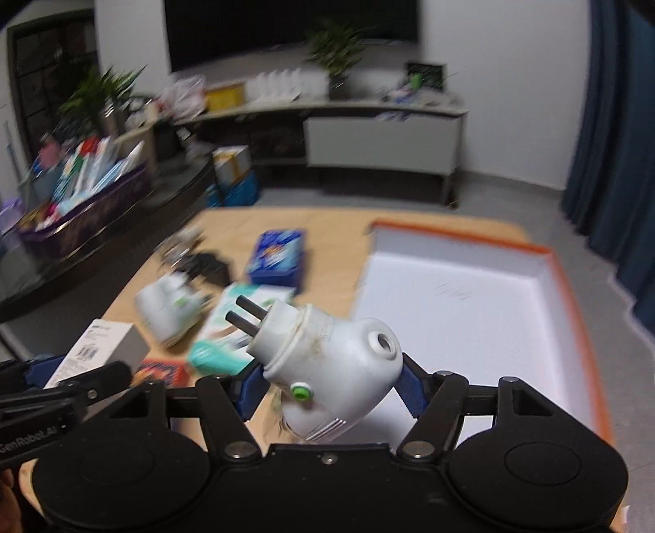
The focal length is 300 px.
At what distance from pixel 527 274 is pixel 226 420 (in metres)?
0.379

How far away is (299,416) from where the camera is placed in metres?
0.112

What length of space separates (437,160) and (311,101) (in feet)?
2.052

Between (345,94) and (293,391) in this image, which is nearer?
(293,391)

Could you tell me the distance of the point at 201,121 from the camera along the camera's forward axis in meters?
1.251

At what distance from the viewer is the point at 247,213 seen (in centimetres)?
49.4

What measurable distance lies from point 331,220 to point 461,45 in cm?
135.2

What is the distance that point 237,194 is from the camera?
47.94 inches

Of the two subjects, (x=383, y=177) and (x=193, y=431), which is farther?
(x=383, y=177)

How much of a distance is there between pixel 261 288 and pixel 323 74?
1.440 m

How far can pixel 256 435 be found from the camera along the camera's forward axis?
0.705 ft

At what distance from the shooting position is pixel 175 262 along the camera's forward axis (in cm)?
37.3

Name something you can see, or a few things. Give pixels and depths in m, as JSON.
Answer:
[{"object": "teal plaster box", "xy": [217, 358], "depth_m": 0.236}, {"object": "red card pack", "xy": [160, 371], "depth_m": 0.239}, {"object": "blue tin", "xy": [278, 256], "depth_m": 0.336}]

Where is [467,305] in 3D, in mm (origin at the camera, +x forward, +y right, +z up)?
(306, 149, -19)

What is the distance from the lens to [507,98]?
1.126 meters

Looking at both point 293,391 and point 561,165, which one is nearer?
point 293,391

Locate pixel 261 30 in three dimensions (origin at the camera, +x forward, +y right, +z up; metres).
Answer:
(1.102, -0.341, 1.290)

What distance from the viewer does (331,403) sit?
0.354 ft
